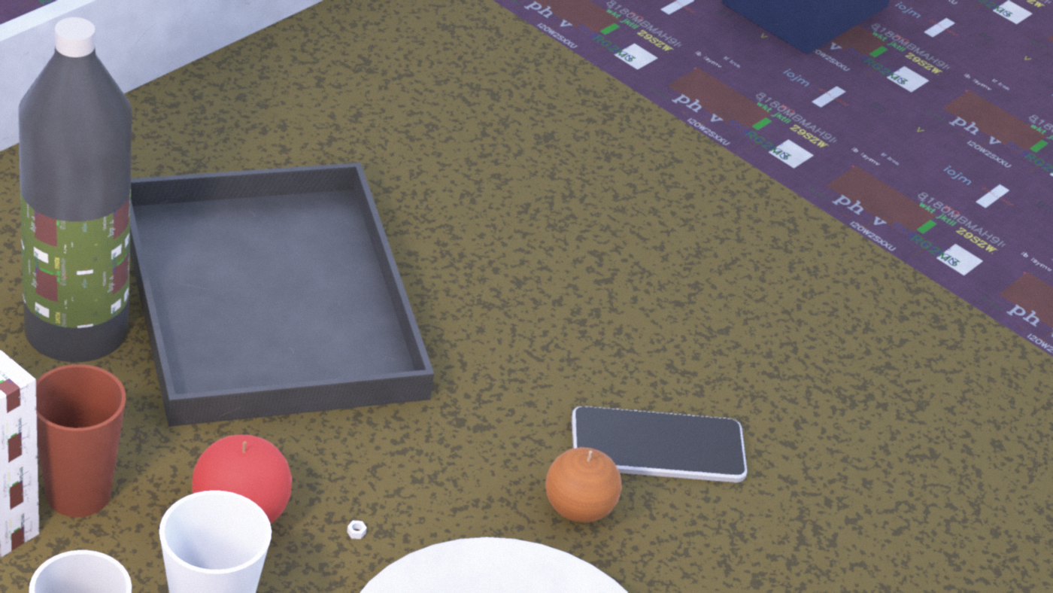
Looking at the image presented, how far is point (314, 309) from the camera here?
1945 mm

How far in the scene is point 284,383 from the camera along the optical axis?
1.872 metres

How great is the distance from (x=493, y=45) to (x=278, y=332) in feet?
1.653

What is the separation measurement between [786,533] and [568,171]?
485 mm

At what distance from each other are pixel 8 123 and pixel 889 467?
0.861 meters

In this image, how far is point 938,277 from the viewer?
10.422ft

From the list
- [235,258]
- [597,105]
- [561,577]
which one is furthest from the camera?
[597,105]

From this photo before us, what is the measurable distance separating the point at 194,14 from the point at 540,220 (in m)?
0.403

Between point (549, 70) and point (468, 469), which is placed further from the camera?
point (549, 70)

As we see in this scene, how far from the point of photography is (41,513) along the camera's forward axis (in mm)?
1732

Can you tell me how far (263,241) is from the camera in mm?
2005

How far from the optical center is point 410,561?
1.714 metres

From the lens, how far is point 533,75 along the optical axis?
225.7 centimetres

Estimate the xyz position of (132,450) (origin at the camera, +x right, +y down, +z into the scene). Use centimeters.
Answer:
(-32.1, 12.5, 179.5)

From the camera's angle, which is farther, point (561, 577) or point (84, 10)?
point (84, 10)

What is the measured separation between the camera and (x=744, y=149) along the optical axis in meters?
3.346

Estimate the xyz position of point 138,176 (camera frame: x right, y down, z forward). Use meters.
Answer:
(-0.362, -0.112, 2.055)
